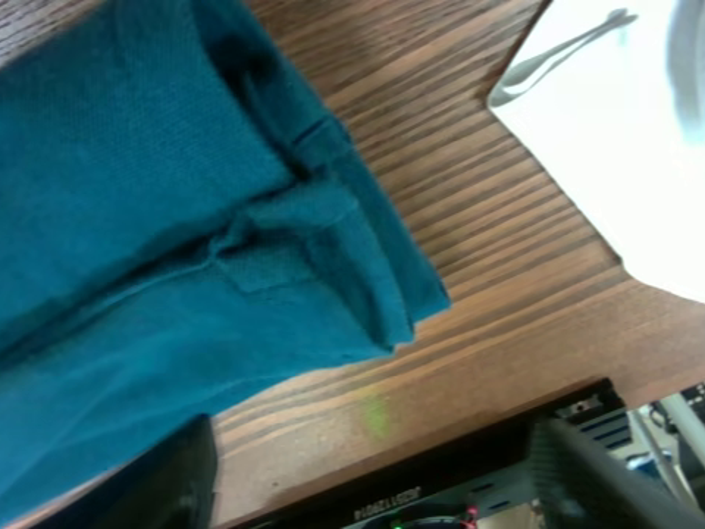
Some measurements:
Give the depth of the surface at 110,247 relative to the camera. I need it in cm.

roughly 13.5 centimeters

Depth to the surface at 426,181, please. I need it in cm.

roughly 15.8 centimeters

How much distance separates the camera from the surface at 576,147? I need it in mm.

roughly 153 millimeters

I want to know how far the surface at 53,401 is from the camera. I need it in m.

roughly 0.167 meters

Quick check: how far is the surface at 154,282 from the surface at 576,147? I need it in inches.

roughly 5.4 inches

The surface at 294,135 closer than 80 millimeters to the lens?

no

